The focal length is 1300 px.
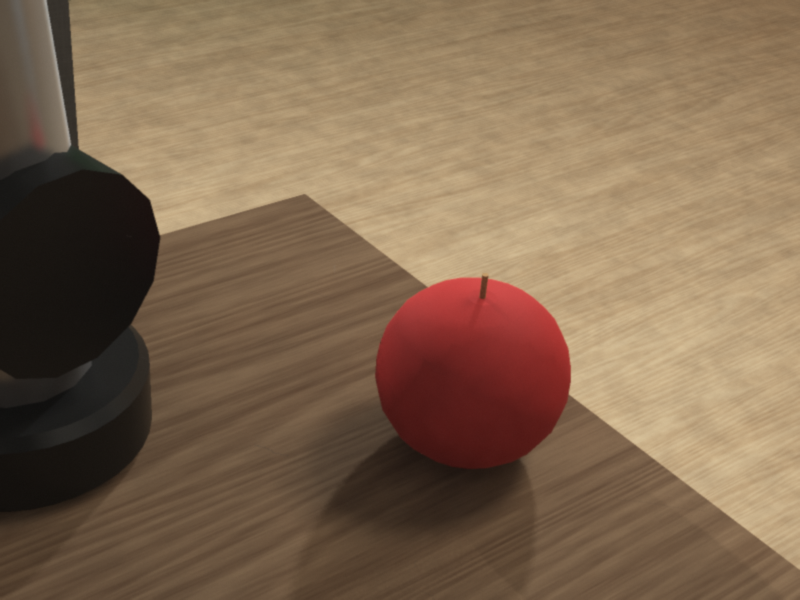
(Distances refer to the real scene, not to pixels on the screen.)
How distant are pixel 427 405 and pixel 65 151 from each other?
0.518 feet

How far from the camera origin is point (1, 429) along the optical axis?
18.34 inches

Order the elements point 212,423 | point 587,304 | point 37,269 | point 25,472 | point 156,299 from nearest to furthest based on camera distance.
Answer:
point 37,269, point 25,472, point 212,423, point 156,299, point 587,304

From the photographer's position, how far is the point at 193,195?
235.5 centimetres

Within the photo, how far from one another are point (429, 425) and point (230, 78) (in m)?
2.393

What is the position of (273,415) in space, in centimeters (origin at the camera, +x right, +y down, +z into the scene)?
(-5.2, 4.8, 53.9)

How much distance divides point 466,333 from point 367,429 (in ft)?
0.256

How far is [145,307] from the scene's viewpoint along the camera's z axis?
59.8 cm

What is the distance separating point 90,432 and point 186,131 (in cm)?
214.9

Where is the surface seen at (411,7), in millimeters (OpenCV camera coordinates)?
(28, -723, 3222)

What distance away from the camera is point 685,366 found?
201.8cm

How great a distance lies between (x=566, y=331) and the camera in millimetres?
2075

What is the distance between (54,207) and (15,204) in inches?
0.59

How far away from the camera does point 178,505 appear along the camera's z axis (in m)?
0.490

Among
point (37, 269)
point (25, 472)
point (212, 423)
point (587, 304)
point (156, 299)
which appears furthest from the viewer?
point (587, 304)

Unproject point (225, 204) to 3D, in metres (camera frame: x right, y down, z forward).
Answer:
(-0.313, -0.171, 2.336)

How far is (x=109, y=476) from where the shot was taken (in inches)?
19.41

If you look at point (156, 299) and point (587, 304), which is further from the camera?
point (587, 304)

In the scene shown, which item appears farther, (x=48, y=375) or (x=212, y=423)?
(x=212, y=423)

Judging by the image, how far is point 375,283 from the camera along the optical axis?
63.0cm

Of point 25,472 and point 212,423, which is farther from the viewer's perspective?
point 212,423

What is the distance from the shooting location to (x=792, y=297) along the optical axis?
2211mm
